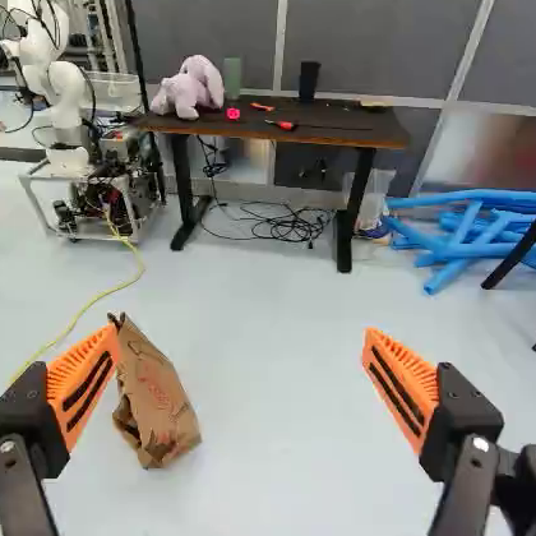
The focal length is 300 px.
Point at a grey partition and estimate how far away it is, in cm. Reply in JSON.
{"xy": [375, 28], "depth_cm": 138.7}
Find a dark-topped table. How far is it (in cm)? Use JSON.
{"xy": [333, 134], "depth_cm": 117.3}
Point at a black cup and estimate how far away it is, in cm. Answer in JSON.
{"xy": [309, 79], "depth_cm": 145.4}
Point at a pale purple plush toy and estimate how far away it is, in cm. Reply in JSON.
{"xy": [189, 87], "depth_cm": 123.5}
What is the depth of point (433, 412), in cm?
11.6
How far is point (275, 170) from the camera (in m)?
1.883
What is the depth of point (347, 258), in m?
1.548
